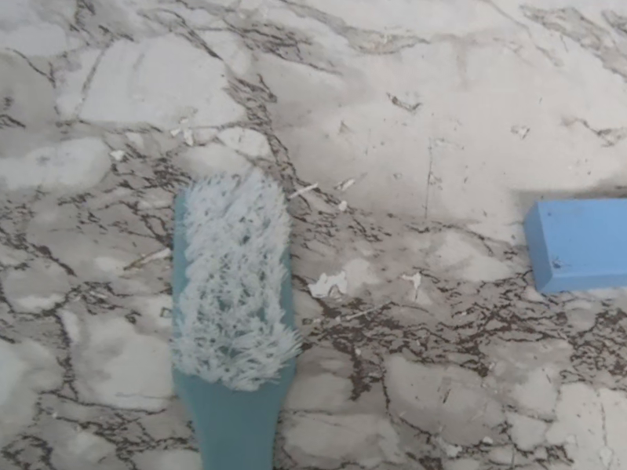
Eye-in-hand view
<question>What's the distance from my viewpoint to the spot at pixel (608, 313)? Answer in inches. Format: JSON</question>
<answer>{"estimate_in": 7}</answer>
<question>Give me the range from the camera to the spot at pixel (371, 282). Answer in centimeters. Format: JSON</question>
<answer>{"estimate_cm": 18}</answer>
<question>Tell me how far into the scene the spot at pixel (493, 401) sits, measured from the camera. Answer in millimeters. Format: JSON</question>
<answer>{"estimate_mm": 164}</answer>
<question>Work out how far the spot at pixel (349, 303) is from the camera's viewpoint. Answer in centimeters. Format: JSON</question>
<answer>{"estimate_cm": 18}</answer>
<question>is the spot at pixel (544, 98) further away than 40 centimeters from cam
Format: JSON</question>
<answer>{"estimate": false}</answer>
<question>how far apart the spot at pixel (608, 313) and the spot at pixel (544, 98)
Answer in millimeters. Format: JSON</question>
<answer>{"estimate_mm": 92}</answer>
